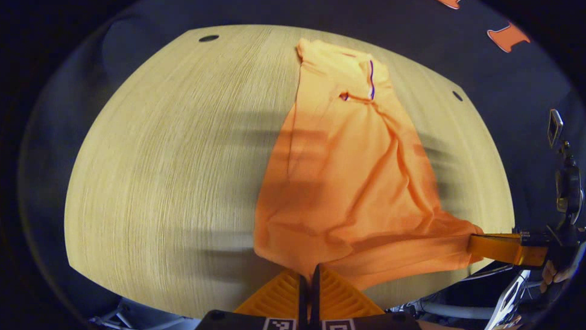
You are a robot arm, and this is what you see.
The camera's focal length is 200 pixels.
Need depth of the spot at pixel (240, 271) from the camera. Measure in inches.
6.9
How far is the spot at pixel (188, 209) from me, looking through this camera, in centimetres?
19.8
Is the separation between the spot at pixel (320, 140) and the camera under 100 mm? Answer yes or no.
No
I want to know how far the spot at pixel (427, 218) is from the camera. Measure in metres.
0.217
